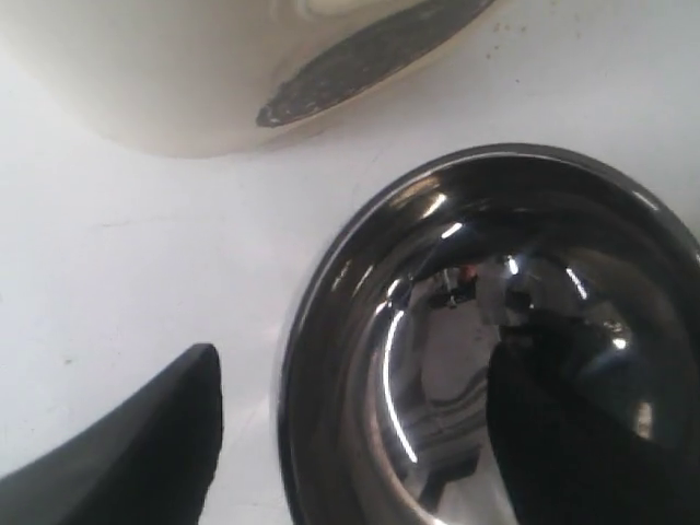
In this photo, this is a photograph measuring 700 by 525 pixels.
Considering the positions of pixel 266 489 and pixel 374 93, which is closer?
pixel 266 489

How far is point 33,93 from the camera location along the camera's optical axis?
6.32 inches

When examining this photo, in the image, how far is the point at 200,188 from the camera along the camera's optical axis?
16.7 centimetres

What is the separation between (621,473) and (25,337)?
0.477 ft

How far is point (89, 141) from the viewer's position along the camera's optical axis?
0.16 metres

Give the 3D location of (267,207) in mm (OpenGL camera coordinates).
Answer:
(-26, 10, -171)

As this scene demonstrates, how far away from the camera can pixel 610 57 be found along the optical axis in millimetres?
220

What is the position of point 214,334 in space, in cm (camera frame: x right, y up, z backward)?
(-4.0, -2.8, -16.0)

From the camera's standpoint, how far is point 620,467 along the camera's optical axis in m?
0.07

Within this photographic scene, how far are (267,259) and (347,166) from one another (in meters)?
0.04

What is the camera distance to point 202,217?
16.5 cm

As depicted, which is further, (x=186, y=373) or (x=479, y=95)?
(x=479, y=95)

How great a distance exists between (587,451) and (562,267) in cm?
6.9

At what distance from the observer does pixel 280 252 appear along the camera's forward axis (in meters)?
0.17

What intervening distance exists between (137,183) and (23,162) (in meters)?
0.03

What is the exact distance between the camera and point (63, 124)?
0.16 meters
